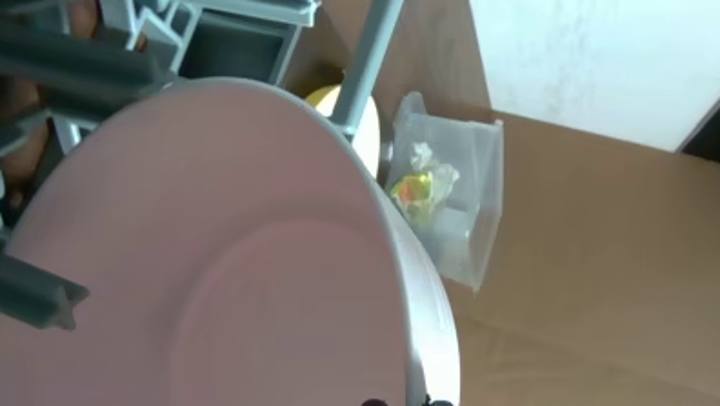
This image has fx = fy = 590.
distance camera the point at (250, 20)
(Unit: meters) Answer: 0.263 m
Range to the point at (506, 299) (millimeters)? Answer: 1161 mm
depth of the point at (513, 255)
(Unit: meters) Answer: 1.172 m
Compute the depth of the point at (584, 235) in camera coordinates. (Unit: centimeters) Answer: 114.9 cm
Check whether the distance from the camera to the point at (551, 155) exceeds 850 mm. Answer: yes
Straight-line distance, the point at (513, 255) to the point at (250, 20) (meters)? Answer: 0.994 m
